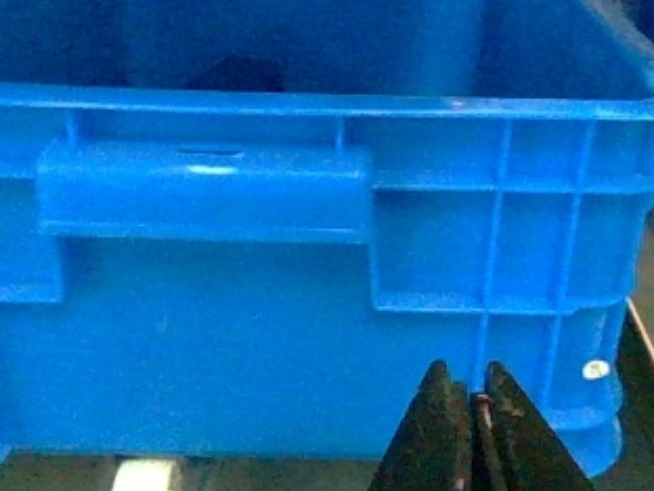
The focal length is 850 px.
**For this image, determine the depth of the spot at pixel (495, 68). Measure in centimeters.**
It's 59.2 cm away.

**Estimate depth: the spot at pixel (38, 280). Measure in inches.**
I'd estimate 11.9 in.

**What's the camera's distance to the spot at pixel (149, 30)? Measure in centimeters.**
Close to 68.2 cm.

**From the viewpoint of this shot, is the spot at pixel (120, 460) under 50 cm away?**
yes

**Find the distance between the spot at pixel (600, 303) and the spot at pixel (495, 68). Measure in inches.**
I'd say 13.1 in.

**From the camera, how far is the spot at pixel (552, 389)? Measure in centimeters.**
It's about 31.9 cm away.

